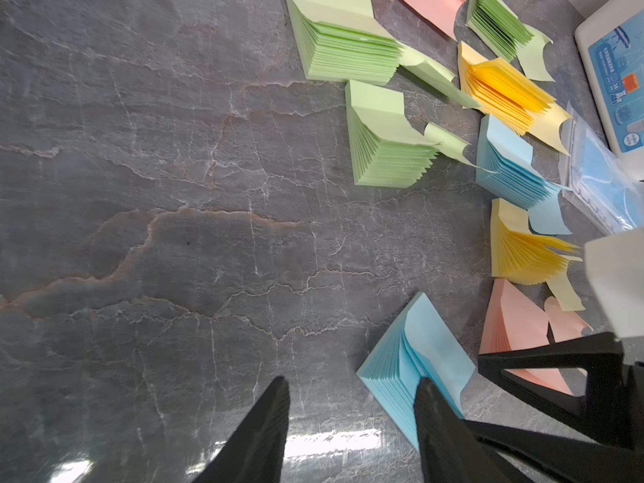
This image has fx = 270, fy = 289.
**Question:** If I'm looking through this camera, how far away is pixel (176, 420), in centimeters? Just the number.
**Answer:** 14.0

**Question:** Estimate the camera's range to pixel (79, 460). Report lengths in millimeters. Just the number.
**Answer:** 126

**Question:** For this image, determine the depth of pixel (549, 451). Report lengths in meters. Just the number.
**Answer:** 0.110

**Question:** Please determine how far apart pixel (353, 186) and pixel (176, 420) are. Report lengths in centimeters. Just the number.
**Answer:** 16.6

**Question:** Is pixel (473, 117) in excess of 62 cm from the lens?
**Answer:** No.

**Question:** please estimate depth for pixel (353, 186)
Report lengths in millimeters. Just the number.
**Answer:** 202

